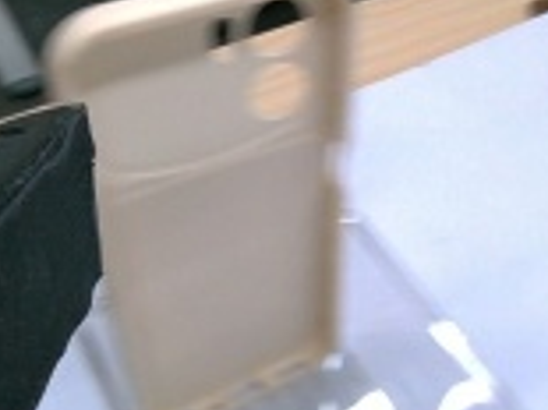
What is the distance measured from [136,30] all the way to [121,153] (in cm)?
3.7

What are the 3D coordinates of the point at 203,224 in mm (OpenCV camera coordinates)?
(-21, 6, 240)

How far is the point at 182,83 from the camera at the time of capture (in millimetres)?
205

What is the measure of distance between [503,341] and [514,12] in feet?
0.934

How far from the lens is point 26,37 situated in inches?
58.72

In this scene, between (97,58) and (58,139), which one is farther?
(97,58)

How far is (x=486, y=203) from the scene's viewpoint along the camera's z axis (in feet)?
1.218

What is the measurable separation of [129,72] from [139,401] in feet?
0.426

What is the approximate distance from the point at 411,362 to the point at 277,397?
0.056 metres

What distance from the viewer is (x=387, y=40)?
0.490 metres

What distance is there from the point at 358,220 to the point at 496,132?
0.101 metres

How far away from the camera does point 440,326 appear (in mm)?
323

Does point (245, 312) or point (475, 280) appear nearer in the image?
point (245, 312)

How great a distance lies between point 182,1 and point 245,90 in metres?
0.034

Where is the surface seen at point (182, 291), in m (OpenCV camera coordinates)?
(-0.029, 0.028, 0.253)

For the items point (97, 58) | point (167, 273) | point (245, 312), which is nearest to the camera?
point (97, 58)

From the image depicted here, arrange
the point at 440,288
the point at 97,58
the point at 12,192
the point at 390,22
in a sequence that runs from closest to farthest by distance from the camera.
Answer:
the point at 12,192 < the point at 97,58 < the point at 440,288 < the point at 390,22

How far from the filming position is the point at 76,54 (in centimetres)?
18.5

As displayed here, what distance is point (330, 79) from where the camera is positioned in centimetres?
22.6

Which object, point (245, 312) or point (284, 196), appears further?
point (245, 312)

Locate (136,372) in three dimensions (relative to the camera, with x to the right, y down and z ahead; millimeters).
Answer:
(-46, 56, 267)

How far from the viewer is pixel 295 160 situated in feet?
0.790

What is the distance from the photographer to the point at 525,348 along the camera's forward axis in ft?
1.037
